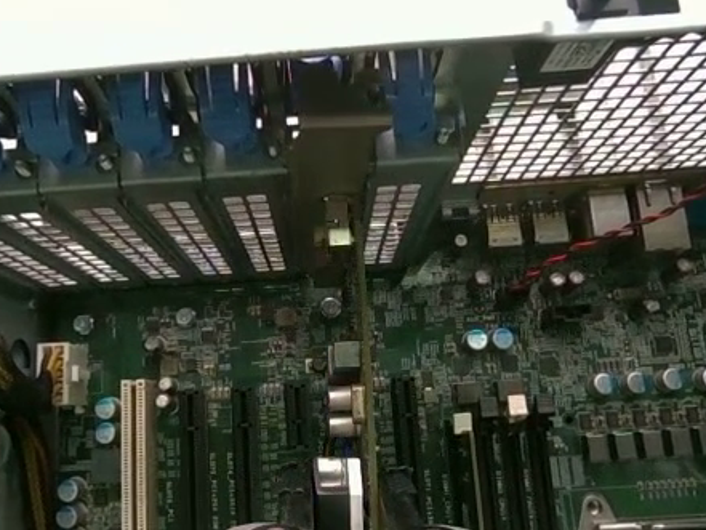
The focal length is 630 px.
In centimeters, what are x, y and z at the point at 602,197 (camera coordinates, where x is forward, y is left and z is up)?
(23.9, -9.1, 2.5)

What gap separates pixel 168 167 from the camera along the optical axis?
0.490 feet

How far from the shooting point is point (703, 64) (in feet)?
0.53

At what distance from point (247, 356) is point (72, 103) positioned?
0.430 ft

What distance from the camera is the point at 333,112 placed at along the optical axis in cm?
13.9

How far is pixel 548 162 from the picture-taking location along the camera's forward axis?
216 millimetres

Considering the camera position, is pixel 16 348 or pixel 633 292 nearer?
pixel 16 348

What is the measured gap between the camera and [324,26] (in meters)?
0.11

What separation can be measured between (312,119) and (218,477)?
6.04 inches

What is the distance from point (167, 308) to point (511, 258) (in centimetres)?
13.9

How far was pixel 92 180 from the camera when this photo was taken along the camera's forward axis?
148 mm

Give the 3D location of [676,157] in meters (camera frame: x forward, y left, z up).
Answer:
(0.222, -0.109, 0.036)

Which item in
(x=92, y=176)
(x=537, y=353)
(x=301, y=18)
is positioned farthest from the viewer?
(x=537, y=353)

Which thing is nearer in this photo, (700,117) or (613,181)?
(700,117)

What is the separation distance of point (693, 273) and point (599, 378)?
0.203 ft

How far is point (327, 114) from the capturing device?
0.14m

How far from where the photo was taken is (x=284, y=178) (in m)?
0.16
